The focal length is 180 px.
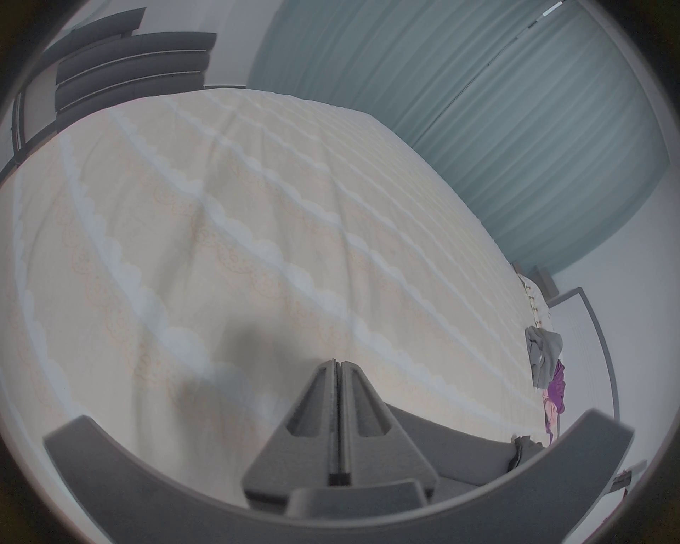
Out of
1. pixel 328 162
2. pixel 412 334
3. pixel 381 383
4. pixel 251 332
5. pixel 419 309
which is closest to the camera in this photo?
pixel 251 332

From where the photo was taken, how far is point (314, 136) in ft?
0.887

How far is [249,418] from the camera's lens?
7.3cm

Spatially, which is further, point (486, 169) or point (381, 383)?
point (486, 169)

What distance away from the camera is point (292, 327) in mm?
110

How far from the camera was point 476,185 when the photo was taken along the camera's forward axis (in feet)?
3.446

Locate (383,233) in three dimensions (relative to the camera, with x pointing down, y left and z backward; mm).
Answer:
(-47, -54, -218)

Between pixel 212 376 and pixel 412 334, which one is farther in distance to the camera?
pixel 412 334

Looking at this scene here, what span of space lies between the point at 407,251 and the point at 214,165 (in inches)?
9.24

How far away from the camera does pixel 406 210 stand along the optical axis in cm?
29.6

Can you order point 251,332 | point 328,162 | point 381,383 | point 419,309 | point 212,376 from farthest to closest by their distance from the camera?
point 328,162
point 419,309
point 381,383
point 251,332
point 212,376

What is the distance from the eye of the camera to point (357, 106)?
1.076 meters

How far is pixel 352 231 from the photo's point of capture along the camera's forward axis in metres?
0.188

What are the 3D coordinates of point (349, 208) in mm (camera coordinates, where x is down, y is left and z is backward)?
(-73, -11, -205)

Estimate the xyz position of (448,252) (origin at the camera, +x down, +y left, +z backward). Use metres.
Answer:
(-0.037, -0.204, -0.312)

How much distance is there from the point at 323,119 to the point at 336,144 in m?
0.149

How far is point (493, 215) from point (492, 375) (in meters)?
1.423

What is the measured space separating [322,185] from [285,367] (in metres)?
0.190

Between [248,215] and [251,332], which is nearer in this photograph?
[251,332]

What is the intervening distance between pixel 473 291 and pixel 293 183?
353 millimetres

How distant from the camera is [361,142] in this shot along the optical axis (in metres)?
0.386

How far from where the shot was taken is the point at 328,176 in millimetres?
220

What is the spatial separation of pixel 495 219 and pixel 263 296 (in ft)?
5.437
